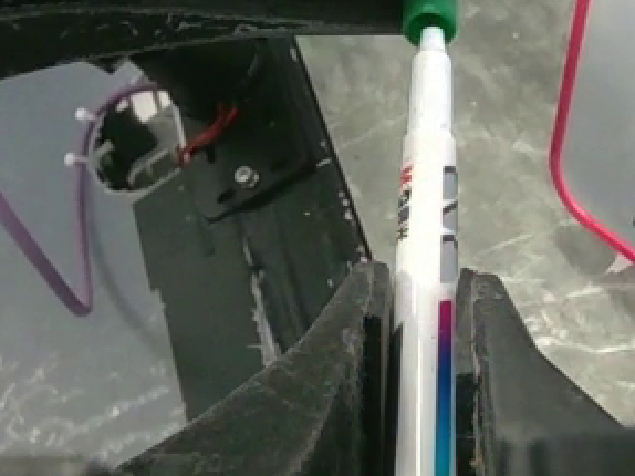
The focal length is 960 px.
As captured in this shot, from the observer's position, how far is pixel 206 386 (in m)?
0.512

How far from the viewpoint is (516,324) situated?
0.117 metres

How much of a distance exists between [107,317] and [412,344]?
45.5 centimetres

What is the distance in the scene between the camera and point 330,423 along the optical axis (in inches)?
3.61

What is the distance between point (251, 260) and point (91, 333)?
10.6 centimetres

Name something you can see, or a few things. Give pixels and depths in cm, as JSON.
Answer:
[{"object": "marker", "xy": [428, 160], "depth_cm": 16.0}]

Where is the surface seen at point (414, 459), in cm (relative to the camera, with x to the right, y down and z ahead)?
(1.3, 2.8, 12.2)

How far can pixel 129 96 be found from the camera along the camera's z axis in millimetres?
636

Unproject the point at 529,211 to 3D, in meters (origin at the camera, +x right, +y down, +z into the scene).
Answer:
(0.104, -0.013, 0.458)

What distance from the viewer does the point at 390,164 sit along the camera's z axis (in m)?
0.515

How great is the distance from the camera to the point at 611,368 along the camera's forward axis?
407 millimetres

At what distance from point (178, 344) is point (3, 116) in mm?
261

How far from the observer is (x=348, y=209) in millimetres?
515

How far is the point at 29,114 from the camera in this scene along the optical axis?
68.8cm
